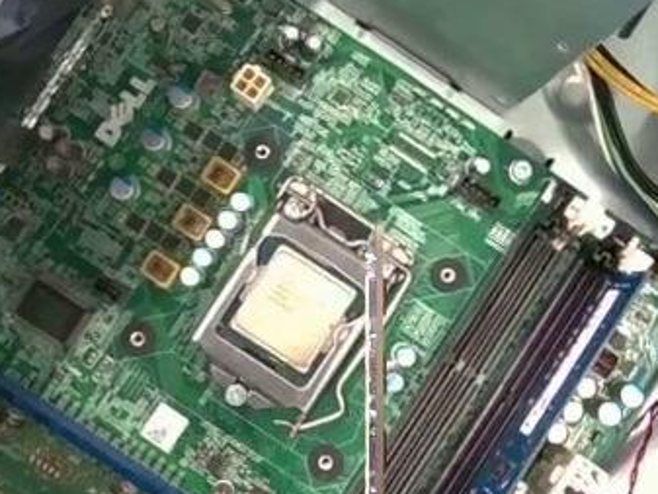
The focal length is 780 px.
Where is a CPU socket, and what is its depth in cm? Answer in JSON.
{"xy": [286, 321], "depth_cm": 25.5}
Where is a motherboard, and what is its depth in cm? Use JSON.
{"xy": [108, 358], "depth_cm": 25.8}
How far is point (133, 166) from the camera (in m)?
0.26
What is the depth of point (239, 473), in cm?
25.9
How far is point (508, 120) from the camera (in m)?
0.28
